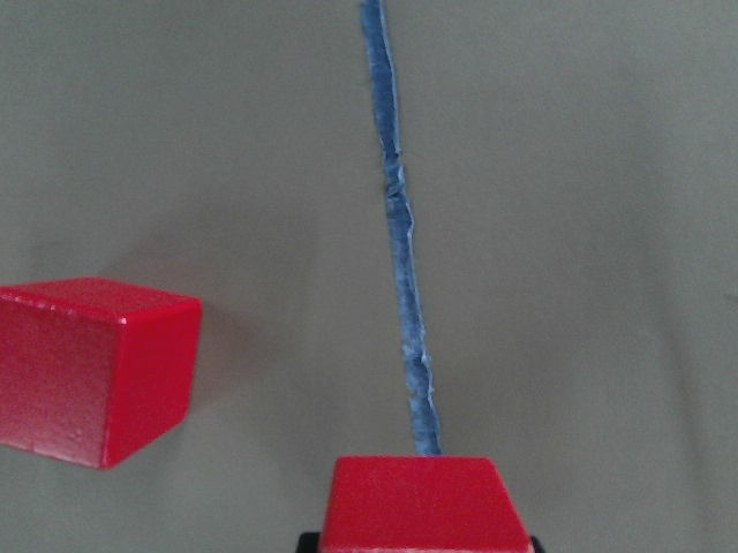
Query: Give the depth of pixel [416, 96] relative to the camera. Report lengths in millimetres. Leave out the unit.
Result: 188
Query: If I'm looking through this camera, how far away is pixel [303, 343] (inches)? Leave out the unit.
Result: 7.9
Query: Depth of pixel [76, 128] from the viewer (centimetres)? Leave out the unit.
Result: 21.0
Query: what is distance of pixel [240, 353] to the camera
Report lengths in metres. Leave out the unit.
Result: 0.205
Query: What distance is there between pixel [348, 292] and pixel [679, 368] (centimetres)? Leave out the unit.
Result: 11.7
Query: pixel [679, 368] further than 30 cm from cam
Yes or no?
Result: No.
